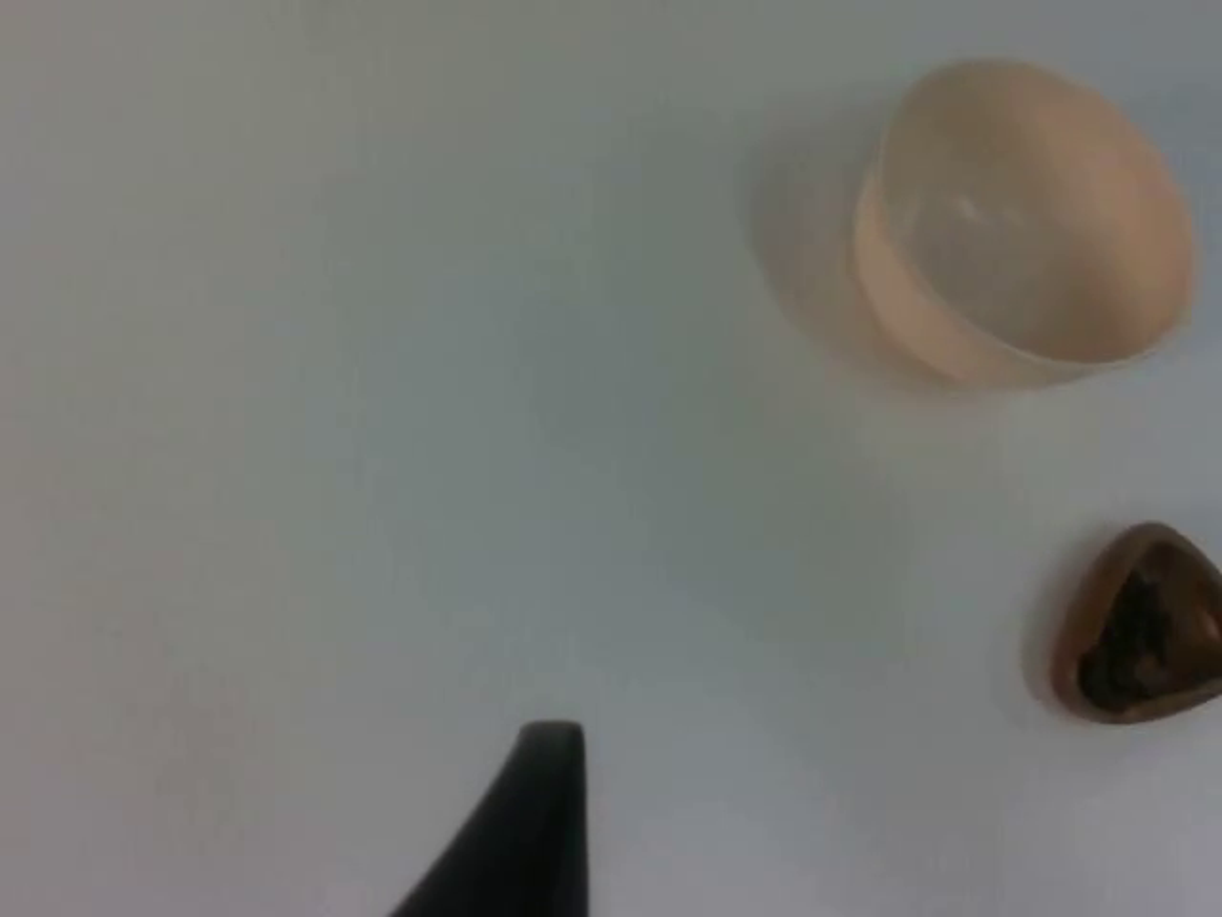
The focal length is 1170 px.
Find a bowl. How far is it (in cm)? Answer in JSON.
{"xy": [1024, 249], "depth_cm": 53.6}
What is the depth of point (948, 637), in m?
0.47
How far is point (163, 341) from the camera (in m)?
0.42
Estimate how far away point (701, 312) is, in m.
0.49
